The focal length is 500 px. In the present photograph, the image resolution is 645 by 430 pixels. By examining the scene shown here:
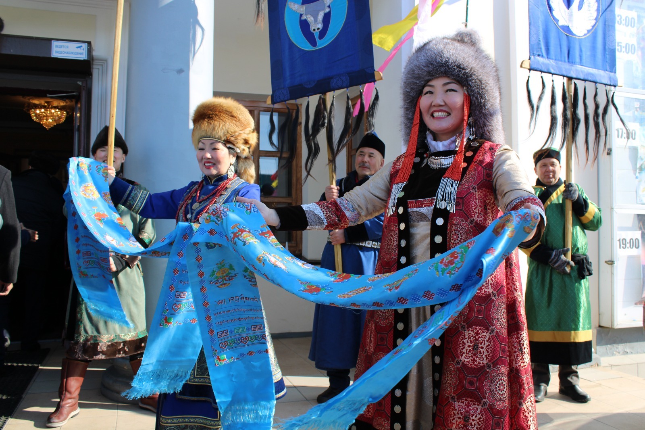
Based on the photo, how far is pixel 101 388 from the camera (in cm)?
358

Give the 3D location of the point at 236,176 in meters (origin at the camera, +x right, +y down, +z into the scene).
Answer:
(-0.45, -0.20, 2.58)

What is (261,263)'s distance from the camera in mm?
1663

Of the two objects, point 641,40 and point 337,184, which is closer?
point 337,184

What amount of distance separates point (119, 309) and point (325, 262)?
162 centimetres

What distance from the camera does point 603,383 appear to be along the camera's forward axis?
14.0 ft

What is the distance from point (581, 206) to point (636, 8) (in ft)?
9.78

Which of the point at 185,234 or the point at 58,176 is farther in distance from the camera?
the point at 58,176

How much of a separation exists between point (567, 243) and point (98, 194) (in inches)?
126

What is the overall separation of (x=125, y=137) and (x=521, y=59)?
3655mm

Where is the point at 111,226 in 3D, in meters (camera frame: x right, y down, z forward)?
(-1.06, 0.06, 2.48)

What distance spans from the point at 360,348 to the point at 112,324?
1957mm

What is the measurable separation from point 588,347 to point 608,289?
1533mm

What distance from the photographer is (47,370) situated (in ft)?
13.8

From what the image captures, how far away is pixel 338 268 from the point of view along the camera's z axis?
3482 mm

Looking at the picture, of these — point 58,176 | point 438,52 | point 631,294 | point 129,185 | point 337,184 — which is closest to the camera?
point 438,52

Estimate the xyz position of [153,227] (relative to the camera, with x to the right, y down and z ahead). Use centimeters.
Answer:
(-119, 9, 349)

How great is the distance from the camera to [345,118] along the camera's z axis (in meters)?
3.34

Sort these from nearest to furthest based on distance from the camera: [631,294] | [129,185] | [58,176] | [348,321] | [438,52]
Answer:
[438,52], [129,185], [348,321], [631,294], [58,176]

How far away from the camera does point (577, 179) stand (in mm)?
4930

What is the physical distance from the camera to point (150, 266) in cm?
358

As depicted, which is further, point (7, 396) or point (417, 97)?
point (7, 396)

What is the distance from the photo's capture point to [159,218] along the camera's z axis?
122 inches
